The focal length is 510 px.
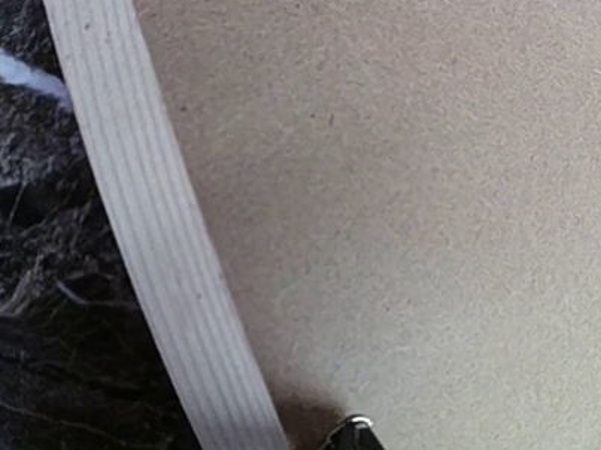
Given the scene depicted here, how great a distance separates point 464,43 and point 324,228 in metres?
0.055

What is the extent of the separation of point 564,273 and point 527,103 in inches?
1.77

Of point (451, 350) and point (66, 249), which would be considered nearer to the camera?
point (66, 249)

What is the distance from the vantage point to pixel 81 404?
0.300 feet

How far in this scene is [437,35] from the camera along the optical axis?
4.19 inches

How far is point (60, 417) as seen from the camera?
90 millimetres

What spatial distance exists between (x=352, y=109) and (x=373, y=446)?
64 mm

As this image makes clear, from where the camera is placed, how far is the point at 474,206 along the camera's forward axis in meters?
0.111

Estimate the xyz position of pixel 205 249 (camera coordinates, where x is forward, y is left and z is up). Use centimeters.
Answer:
(8.5, 1.6, -0.4)

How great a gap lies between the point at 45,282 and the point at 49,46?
45 mm

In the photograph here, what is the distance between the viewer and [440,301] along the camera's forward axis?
109 millimetres

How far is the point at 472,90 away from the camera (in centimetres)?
11.0

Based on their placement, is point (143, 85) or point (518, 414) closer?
point (143, 85)

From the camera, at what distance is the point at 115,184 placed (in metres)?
0.078

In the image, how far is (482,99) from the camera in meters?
0.111

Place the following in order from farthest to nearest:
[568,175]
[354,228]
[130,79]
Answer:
[568,175], [354,228], [130,79]

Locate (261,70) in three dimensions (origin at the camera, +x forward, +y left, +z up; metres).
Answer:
(0.094, 0.007, 0.029)

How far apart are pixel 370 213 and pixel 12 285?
0.072 meters

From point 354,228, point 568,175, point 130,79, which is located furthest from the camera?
point 568,175

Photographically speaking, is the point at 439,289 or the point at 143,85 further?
the point at 439,289

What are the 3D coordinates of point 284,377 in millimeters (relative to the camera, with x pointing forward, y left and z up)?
(98, 3, -30)

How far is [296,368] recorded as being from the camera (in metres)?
0.099

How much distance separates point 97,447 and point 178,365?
0.032 metres
